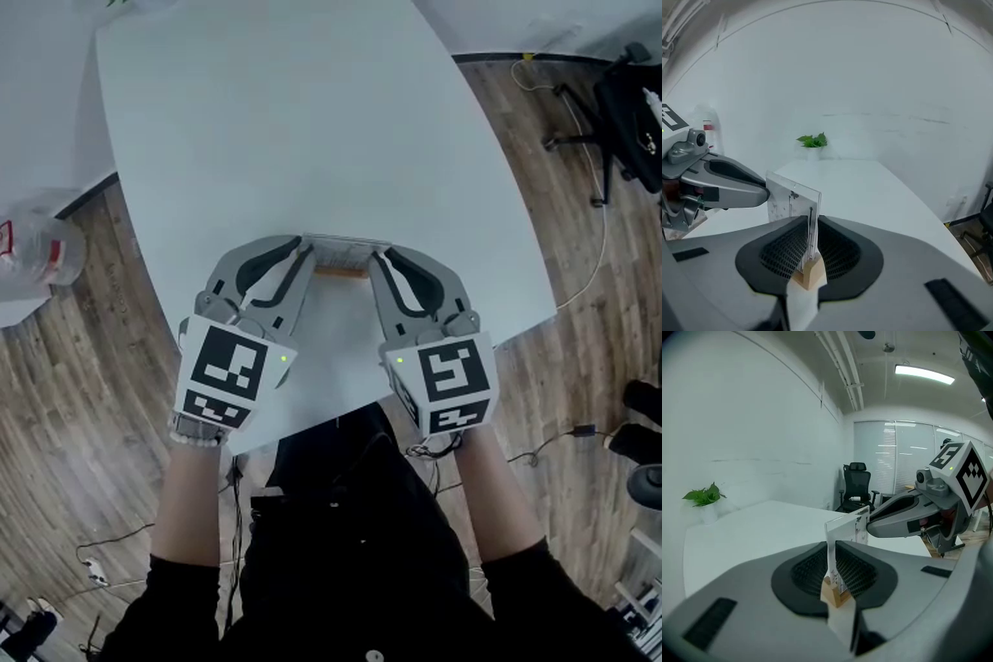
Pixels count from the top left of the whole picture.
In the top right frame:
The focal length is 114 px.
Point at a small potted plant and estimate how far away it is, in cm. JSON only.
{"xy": [812, 141], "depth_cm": 71.6}
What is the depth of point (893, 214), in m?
0.261
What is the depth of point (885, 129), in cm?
65.6
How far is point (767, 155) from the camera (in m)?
0.876
